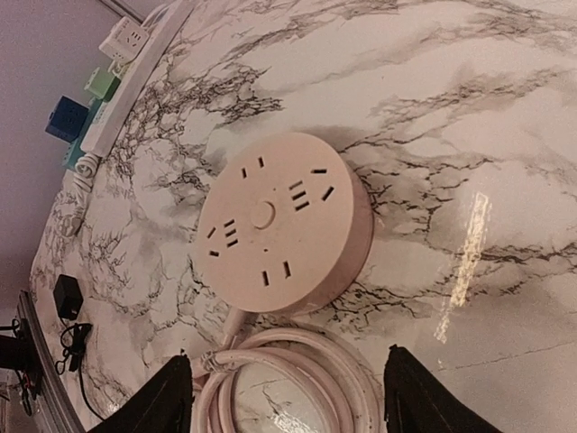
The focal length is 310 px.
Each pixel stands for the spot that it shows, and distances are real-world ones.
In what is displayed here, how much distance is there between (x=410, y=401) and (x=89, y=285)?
36.4 centimetres

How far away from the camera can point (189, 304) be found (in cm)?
21.3

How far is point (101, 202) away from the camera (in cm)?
36.4

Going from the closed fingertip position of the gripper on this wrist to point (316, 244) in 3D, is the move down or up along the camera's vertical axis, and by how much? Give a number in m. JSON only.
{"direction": "up", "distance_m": 0.038}

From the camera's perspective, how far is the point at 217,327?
0.19 m

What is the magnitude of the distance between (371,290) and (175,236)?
0.548 feet

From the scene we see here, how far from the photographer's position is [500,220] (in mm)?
121

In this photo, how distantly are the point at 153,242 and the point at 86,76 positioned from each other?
1.985 ft

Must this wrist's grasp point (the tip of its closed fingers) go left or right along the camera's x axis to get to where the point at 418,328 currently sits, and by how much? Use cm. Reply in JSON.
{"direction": "right", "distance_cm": 6.2}

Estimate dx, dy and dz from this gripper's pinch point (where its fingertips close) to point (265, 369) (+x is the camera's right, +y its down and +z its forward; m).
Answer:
(-0.010, 0.037, 0.070)

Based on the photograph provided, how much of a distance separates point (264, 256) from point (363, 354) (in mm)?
70

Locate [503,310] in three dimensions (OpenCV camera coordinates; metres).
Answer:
(0.098, 0.042, 0.109)

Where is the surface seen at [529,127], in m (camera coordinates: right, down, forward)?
(0.130, -0.045, 0.122)

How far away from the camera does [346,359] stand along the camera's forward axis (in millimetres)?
140

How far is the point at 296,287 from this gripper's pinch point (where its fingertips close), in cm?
4.9

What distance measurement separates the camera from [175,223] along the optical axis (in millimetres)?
252

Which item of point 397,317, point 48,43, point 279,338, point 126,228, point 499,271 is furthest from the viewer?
point 48,43

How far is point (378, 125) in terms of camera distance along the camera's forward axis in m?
0.17

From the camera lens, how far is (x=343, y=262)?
0.14m

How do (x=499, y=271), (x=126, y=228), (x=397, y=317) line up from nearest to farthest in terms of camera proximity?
(x=499, y=271)
(x=397, y=317)
(x=126, y=228)

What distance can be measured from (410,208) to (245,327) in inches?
4.61

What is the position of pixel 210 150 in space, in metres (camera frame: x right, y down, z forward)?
(-0.060, -0.055, 0.258)

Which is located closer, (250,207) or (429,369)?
(429,369)

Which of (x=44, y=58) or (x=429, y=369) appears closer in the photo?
(x=429, y=369)

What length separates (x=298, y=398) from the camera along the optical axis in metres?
0.15

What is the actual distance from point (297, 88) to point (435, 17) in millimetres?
120

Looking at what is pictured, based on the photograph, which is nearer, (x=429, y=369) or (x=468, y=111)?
(x=429, y=369)
